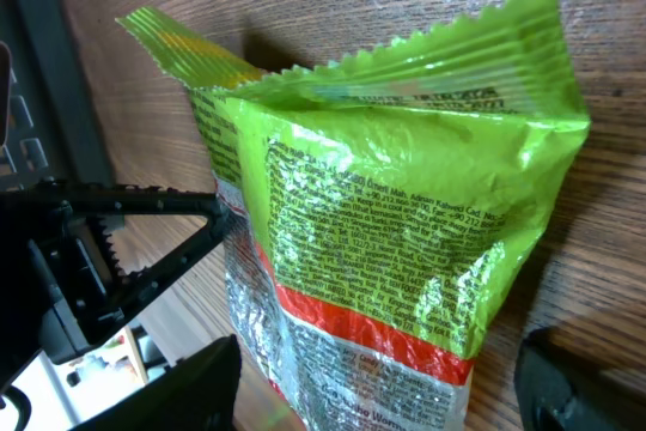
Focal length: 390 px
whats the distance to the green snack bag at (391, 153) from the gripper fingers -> approx. 5.0 cm
